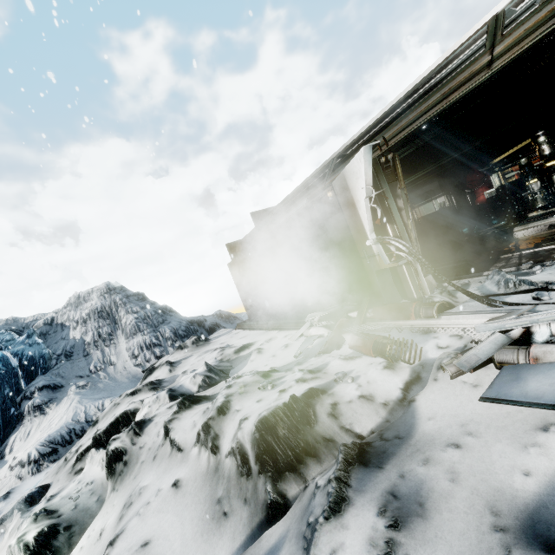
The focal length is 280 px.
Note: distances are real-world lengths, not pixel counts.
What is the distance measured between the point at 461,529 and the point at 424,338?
8.56 ft

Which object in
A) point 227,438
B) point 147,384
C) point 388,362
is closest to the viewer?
point 227,438

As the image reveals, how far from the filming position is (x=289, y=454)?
9.22 feet

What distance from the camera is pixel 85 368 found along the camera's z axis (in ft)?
39.7

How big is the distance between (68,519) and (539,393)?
20.3 ft

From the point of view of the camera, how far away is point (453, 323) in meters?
3.80

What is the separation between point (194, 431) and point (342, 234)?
15.6ft

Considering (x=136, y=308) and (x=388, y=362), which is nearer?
(x=388, y=362)

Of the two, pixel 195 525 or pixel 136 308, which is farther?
pixel 136 308

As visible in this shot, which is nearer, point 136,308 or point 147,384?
point 147,384

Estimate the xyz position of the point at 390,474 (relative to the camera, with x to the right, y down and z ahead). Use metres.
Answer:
(0.87, 1.52, 2.14)

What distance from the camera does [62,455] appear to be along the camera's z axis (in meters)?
7.73

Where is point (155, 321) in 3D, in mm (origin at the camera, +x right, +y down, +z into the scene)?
(-6167, 2217, 14047)

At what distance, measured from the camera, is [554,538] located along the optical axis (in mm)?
1410

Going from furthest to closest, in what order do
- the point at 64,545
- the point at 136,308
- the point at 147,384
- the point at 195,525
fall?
the point at 136,308 > the point at 147,384 > the point at 64,545 > the point at 195,525

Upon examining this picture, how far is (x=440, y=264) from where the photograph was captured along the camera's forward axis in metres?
10.1

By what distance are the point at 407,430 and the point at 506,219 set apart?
11471mm

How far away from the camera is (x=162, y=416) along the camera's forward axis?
516 cm

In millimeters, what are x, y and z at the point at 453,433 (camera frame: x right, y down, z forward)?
(1510, 1339, 2387)

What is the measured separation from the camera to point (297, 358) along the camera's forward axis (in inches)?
218

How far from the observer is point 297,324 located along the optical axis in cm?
764

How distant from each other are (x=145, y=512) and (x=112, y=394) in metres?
8.72

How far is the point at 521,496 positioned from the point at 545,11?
469 cm
